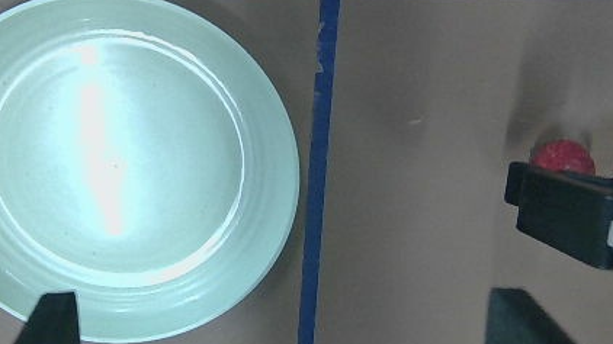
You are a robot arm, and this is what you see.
### Sideways distance, fingertips to the plate at (106, 153)?
A. 8.4 centimeters to the left
B. 8.4 centimeters to the right
A.

### how far do the fingers have to go forward to get to the plate at (106, 153)
A. 44.7 centimeters
B. 20.7 centimeters
B.

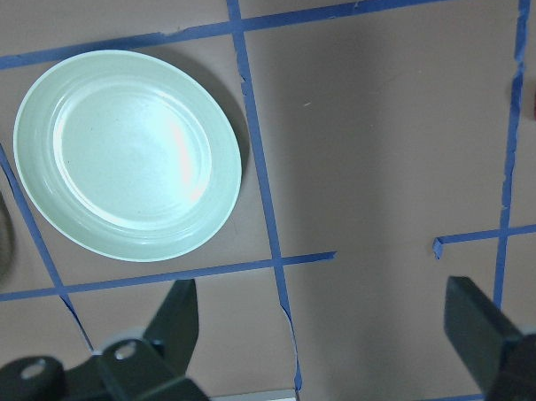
### Sideways distance, fingertips to the plate at (127, 152)?
A. 16.6 centimeters to the right
B. 16.6 centimeters to the left
B.

### how far do the fingers have to go forward to get to the plate at (127, 152)
A. 22.6 centimeters
B. 11.4 centimeters
A.

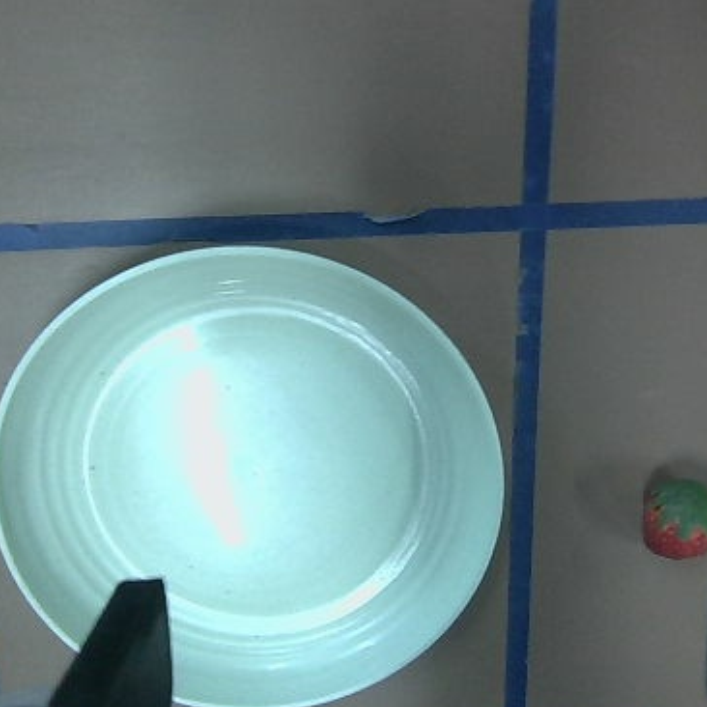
### Sideways distance, fingertips to the plate at (248, 425)?
A. 6.5 centimeters to the right
B. 6.5 centimeters to the left
B.

### how far do the fingers have to go forward to get to the plate at (248, 425)
A. 58.6 centimeters
B. 34.0 centimeters
C. 19.8 centimeters
D. 11.5 centimeters
C.

